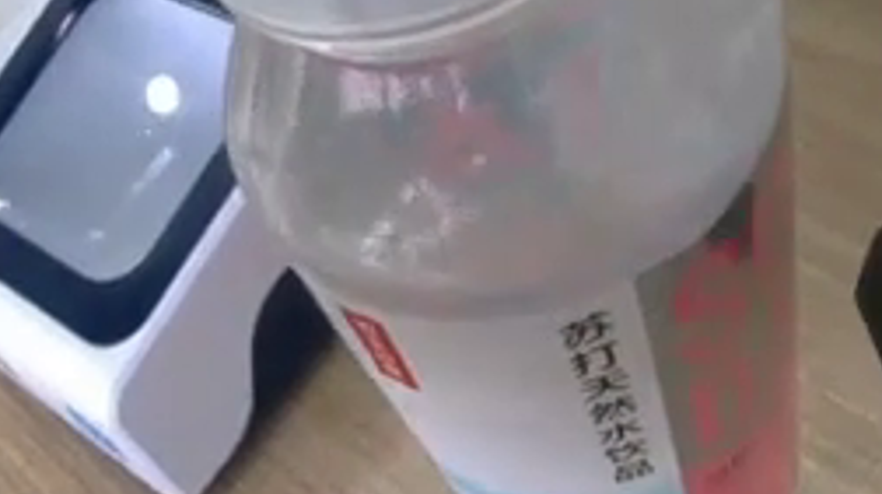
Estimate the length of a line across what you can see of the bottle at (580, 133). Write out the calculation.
Physical span ~ 5.1 cm
Edge pixels: (270, 229), (785, 70)
Span in the image = sqrt((785 - 270)**2 + (229 - 70)**2) = 539 px
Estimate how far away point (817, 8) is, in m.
0.28
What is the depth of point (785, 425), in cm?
15.7
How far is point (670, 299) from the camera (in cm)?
11.0
